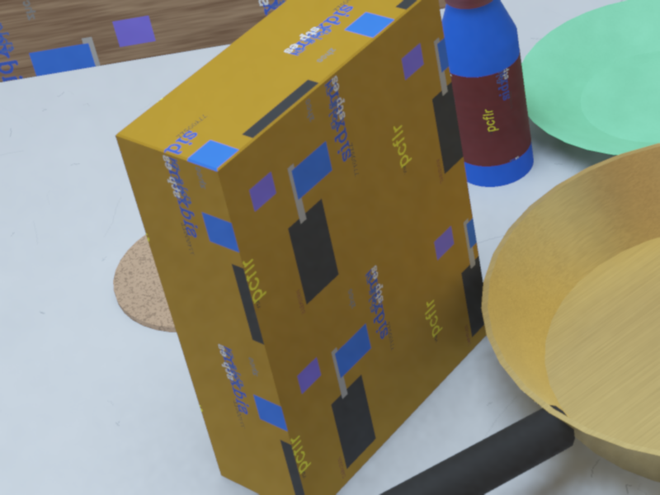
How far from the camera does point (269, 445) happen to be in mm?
787

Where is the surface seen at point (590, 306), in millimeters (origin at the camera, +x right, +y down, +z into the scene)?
(135, 31, 882)

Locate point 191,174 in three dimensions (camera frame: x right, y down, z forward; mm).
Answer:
(-56, -30, 691)

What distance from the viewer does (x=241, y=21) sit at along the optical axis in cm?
147.4

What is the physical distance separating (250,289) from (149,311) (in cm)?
23.7

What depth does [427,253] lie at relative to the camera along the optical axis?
817mm

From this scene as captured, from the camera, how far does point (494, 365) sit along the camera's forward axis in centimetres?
86.7

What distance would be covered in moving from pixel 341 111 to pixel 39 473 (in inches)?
10.49

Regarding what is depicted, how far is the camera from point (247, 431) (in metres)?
0.793

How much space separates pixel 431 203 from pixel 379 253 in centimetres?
4.2

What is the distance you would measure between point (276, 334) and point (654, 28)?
0.429 m

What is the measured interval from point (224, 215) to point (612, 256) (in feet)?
0.953

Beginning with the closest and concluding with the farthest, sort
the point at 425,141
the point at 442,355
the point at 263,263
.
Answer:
the point at 263,263 → the point at 425,141 → the point at 442,355

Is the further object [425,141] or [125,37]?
[125,37]

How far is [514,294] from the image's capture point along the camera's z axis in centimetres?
86.1

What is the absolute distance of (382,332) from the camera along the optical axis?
0.806m

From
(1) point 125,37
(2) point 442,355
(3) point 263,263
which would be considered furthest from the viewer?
(1) point 125,37

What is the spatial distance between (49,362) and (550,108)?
32.9cm

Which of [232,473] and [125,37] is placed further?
[125,37]

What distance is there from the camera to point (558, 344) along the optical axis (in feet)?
2.835

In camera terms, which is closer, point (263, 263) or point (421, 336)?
point (263, 263)

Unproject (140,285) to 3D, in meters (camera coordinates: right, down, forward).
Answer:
(-0.107, 0.022, 0.962)

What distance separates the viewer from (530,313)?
866 mm
